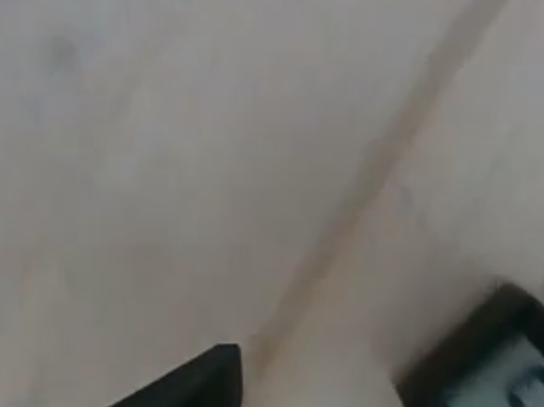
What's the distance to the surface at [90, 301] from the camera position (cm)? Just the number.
13.0
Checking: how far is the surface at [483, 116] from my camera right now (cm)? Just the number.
12.5
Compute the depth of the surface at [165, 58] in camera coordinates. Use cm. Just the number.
12.6
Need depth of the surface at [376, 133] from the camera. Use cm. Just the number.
12.6
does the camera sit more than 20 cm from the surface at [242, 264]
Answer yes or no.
No
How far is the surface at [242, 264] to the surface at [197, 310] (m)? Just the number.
0.014
